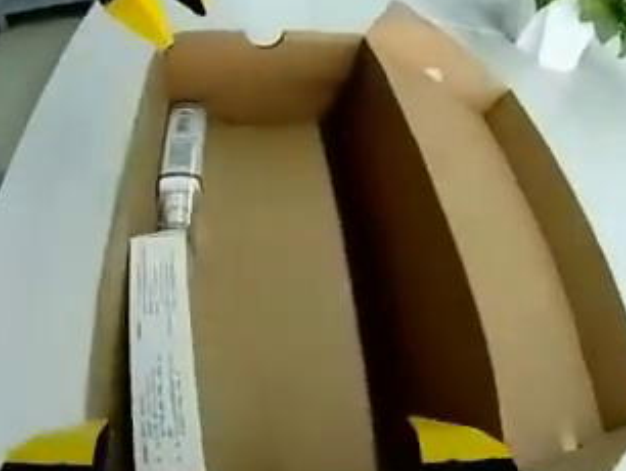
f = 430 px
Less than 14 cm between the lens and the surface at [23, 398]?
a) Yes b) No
b)
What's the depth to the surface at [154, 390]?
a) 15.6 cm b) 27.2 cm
a)
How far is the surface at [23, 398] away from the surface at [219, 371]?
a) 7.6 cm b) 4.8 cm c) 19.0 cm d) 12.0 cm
d)
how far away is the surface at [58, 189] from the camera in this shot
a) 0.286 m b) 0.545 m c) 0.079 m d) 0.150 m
a)
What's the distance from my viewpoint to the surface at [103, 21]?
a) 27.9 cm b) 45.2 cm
b)
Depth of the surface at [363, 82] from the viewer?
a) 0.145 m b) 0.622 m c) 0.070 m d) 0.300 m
d)
